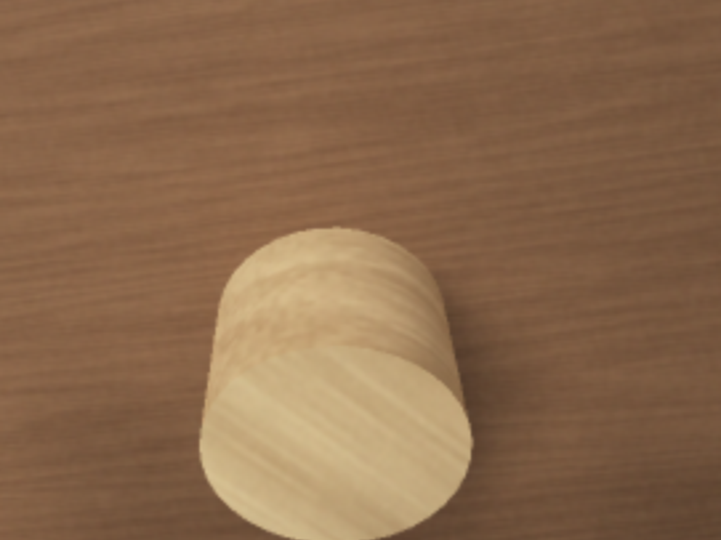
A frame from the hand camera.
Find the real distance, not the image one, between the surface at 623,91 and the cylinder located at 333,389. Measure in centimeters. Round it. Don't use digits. Six centimetres
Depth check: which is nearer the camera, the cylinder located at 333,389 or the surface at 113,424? The cylinder located at 333,389
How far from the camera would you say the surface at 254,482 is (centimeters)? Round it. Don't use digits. Twelve centimetres
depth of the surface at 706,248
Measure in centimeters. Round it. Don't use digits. Fourteen centimetres
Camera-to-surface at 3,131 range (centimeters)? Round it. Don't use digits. Twelve centimetres
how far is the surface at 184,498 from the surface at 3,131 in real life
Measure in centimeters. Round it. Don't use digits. Eight centimetres
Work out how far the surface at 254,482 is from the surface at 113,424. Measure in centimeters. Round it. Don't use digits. Four centimetres
